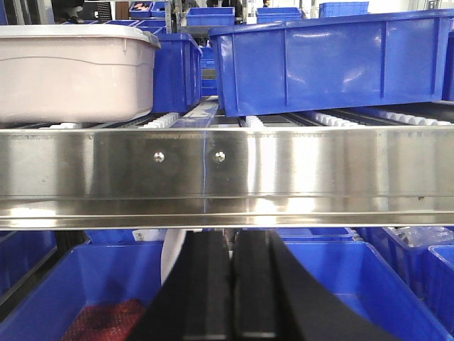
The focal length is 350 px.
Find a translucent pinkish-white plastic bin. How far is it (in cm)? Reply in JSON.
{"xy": [74, 72], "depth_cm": 55.8}
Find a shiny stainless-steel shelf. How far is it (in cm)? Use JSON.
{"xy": [283, 175], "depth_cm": 33.6}
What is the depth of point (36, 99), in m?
0.575
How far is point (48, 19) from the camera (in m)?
1.050
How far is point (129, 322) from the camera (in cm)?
80.1
